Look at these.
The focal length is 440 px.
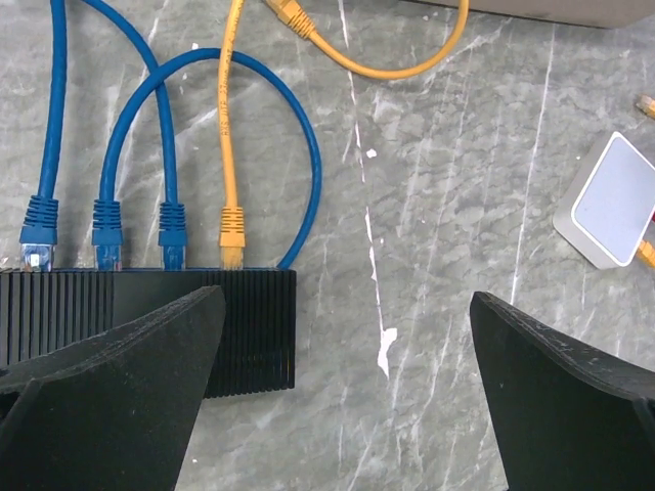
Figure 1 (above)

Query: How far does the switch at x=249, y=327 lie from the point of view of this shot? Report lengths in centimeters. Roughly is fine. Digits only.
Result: 23
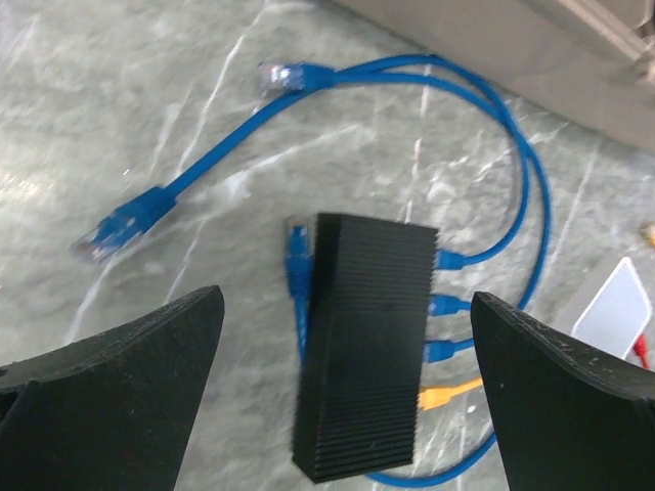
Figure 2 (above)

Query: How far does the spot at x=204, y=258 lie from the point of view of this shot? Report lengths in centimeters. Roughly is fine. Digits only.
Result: 22
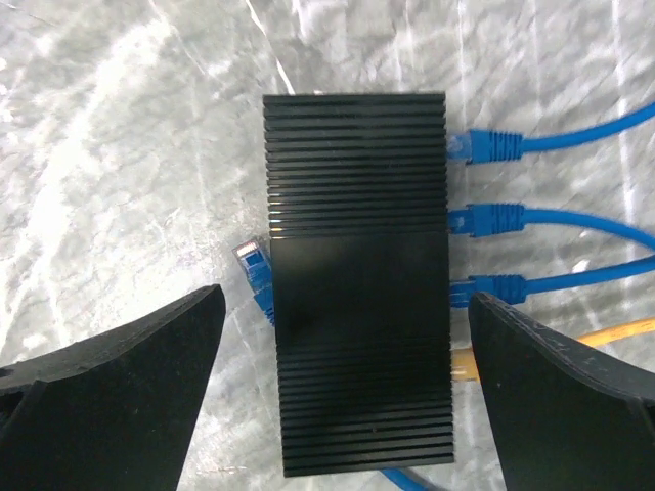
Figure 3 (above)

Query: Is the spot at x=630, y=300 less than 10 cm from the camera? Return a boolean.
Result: False
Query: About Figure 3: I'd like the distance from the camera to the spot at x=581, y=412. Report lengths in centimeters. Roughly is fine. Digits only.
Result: 7
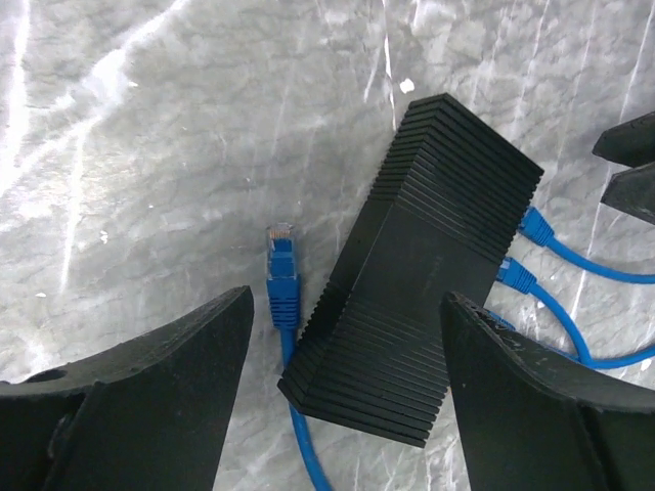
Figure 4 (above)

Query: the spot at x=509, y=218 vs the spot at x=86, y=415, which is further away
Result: spot at x=509, y=218
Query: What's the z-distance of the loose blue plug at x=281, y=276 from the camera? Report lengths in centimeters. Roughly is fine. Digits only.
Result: 18
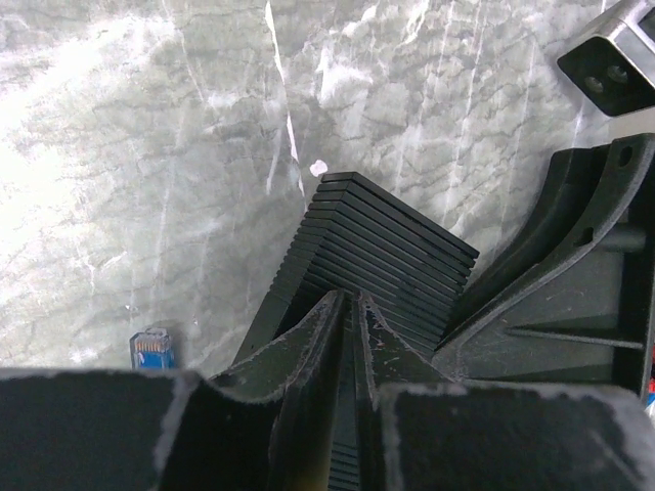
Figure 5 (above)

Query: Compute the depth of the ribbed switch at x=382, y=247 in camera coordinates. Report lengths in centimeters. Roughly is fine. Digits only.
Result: 16
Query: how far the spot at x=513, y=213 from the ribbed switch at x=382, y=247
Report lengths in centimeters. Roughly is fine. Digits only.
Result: 10
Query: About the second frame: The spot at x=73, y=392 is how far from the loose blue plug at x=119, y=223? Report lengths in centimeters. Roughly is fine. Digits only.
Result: 13
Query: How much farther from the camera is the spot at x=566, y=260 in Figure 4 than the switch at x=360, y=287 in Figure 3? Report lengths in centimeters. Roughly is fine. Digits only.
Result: 7
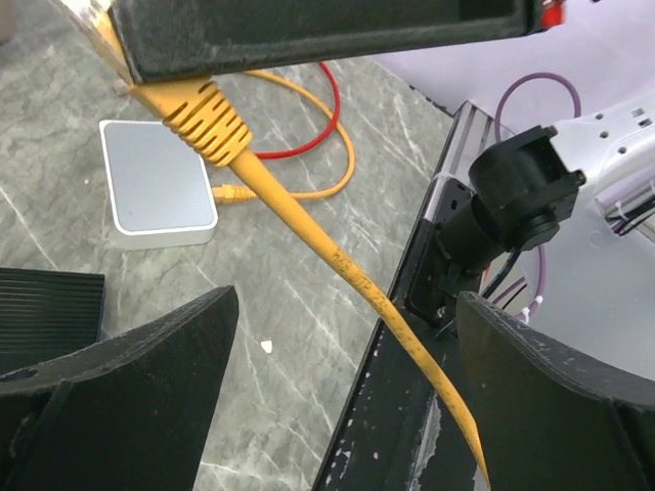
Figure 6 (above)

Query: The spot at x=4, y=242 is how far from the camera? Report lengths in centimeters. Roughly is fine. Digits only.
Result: 30
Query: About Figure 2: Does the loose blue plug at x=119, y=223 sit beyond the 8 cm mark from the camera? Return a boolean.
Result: True
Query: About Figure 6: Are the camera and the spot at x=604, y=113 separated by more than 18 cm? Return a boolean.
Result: True
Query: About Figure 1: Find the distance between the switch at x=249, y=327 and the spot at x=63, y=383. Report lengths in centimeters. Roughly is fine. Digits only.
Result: 16
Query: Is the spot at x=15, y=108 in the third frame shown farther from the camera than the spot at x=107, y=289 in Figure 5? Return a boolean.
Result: True
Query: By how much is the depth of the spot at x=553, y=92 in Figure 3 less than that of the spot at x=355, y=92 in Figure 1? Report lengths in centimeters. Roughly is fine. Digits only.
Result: 11
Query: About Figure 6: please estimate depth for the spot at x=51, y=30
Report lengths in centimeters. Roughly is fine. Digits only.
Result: 40
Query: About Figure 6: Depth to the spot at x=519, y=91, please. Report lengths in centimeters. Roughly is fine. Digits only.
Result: 60
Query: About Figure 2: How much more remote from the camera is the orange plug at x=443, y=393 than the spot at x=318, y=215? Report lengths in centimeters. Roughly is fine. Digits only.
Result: 4
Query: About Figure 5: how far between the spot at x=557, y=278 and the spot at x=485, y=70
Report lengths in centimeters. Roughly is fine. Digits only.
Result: 10
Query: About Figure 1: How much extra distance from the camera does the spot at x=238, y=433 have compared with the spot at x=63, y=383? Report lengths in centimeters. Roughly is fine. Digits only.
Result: 18
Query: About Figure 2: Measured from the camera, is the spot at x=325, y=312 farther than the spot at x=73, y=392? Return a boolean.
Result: True
